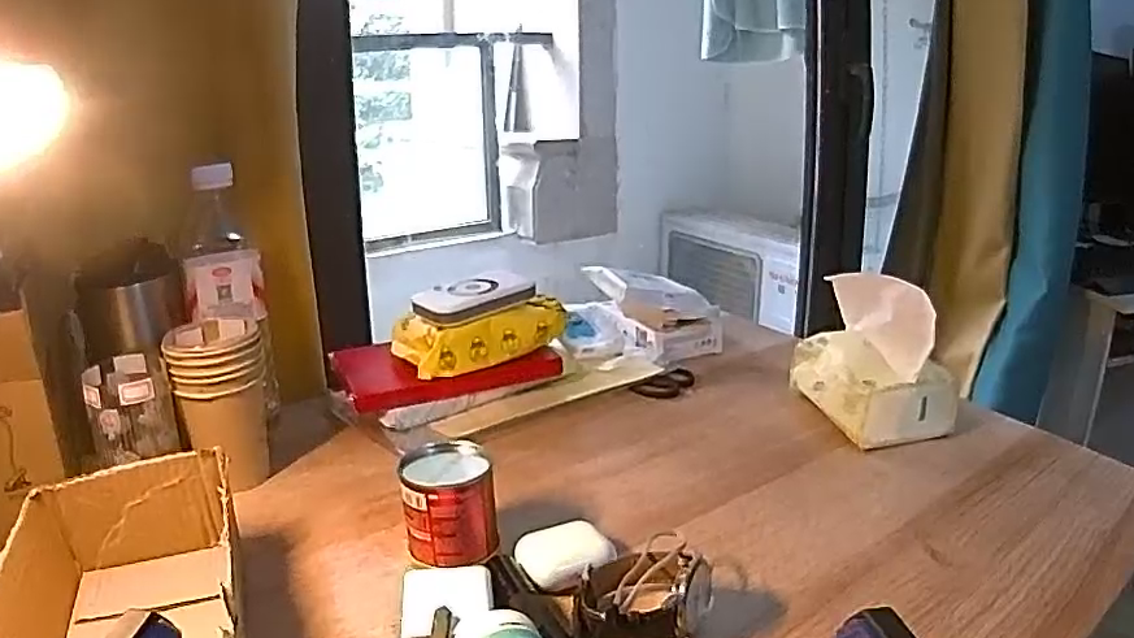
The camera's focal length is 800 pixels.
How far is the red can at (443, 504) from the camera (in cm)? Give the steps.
True span ≈ 5.2 cm
Opposite edges: (404, 509), (494, 499)
Span in the image = √((494 - 404)² + (509 - 499)²) = 91 px
Depth = focal length · true span / span in the image = 800 · 5.2 / 91 = 45.7 cm
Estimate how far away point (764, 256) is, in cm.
242.2
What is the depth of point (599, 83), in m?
2.48
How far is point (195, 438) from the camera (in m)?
0.55
